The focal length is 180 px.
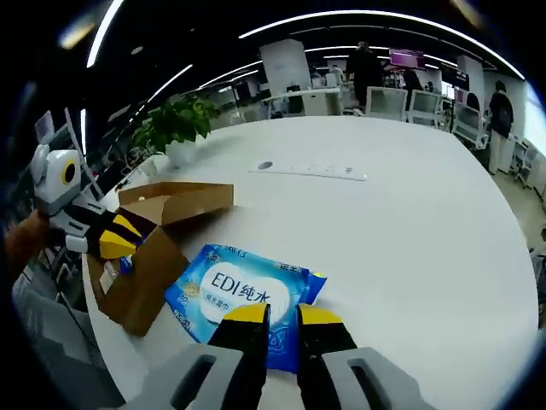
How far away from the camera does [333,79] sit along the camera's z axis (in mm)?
3874

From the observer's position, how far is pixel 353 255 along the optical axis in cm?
21.7

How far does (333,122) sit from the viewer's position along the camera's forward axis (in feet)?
2.238

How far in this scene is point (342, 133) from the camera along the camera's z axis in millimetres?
556

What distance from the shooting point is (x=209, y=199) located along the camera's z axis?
0.899 feet

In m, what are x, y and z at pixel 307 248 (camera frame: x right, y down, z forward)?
(0.036, 0.039, 0.243)

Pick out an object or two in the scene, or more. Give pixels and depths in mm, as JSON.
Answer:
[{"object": "box", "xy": [149, 256], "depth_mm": 190}, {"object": "white table", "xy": [409, 222], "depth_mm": 230}, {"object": "wet wipes pack", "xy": [247, 295], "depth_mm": 173}, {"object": "white power strip", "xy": [311, 170], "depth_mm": 394}, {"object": "potted plant", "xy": [175, 128], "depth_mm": 528}]

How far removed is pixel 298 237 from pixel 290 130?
0.583 m

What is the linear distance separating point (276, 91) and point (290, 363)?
19.095ft

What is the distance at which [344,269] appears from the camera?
207mm

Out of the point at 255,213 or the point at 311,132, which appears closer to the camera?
the point at 255,213

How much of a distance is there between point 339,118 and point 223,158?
0.574 meters

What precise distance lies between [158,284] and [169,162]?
86.9 cm

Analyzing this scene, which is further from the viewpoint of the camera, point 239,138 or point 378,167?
point 239,138

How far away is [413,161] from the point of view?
354mm

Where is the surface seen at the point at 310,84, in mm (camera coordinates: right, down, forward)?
(877, -4013, 4194)

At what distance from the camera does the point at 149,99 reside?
12.687ft

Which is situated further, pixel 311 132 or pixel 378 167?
pixel 311 132
